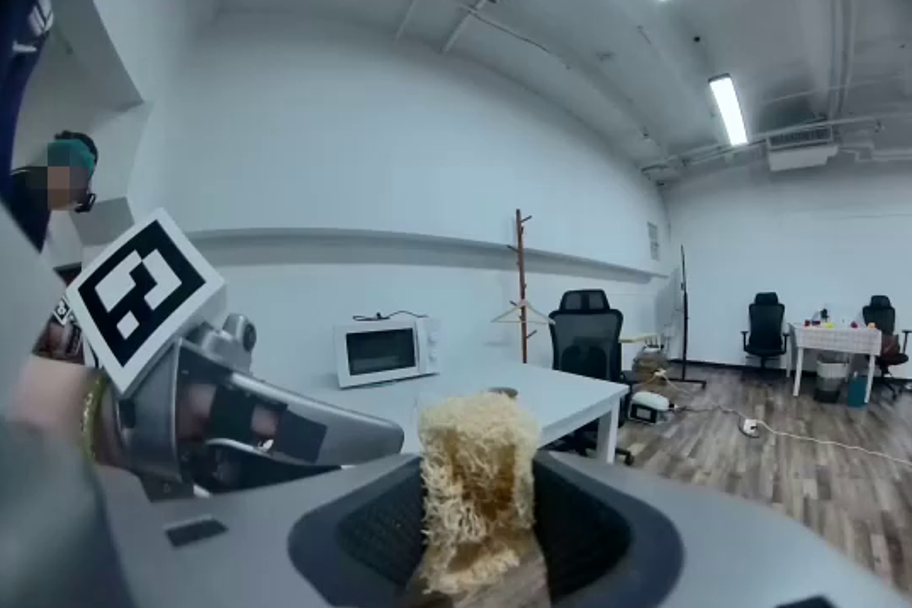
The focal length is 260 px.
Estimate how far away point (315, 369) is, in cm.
119.0
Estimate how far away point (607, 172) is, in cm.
256.3
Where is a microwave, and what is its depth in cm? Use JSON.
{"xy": [374, 352], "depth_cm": 94.2}
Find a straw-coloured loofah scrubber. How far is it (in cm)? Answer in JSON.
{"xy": [479, 442], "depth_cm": 9.2}
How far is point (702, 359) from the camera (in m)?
3.22
